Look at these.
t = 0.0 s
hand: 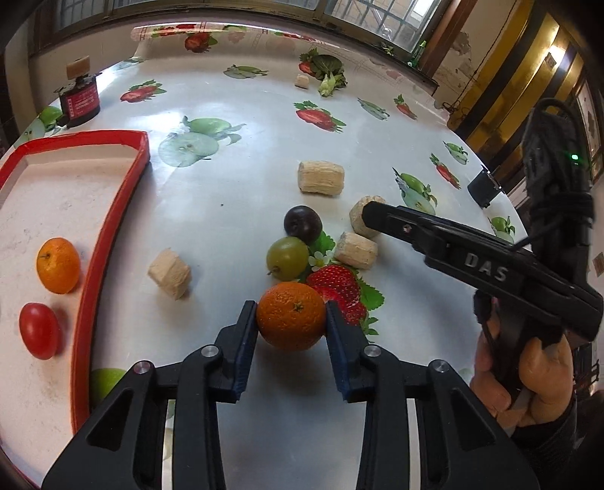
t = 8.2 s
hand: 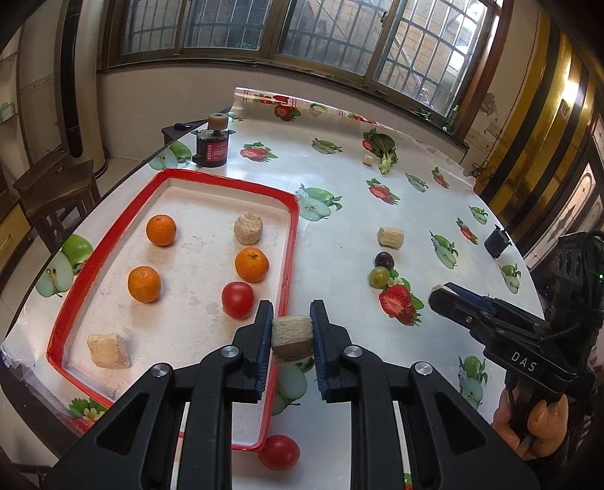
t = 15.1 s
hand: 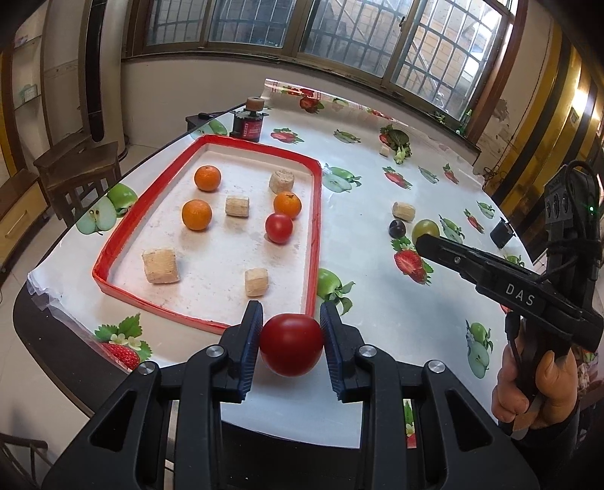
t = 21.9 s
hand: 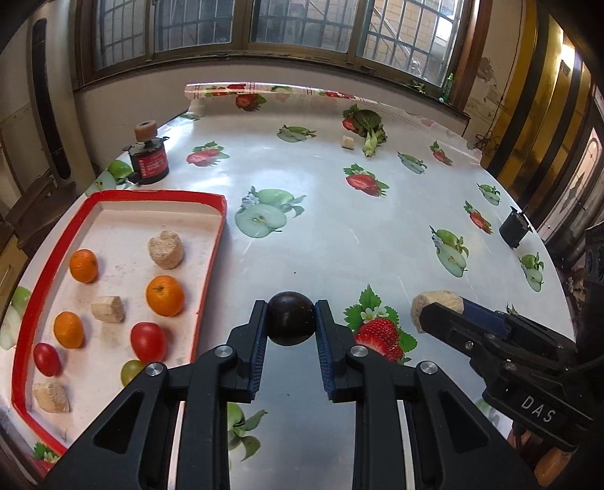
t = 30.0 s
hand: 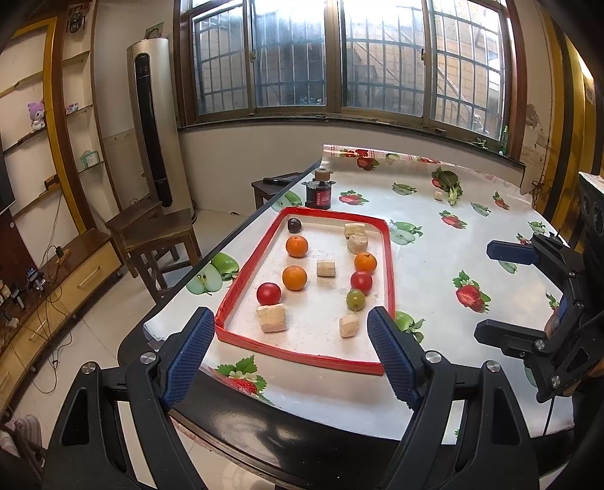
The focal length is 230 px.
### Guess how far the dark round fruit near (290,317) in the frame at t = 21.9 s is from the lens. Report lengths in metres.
About 0.110 metres

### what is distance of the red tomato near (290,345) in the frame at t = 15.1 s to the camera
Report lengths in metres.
About 0.101 metres

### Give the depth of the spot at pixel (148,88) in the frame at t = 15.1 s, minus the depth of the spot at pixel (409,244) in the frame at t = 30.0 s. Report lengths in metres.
0.842 metres

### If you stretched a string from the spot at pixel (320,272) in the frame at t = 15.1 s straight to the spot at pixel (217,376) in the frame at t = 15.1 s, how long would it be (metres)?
About 0.195 metres

